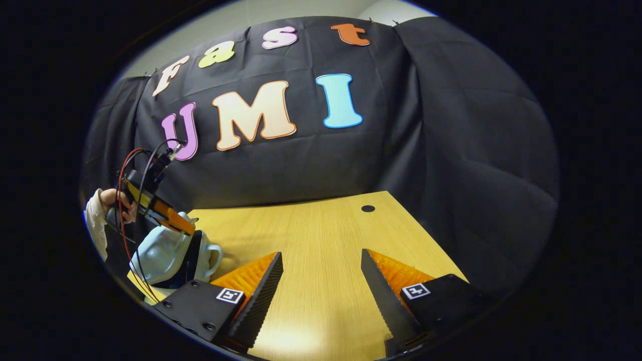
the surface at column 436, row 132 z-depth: 53 centimetres
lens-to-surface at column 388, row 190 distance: 73 centimetres
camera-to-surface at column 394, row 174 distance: 70 centimetres
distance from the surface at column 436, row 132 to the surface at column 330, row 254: 69 centimetres
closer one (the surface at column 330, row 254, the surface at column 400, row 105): The surface at column 330, row 254
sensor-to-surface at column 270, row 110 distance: 56 centimetres
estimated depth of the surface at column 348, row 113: 58 centimetres
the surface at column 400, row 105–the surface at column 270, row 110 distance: 57 centimetres
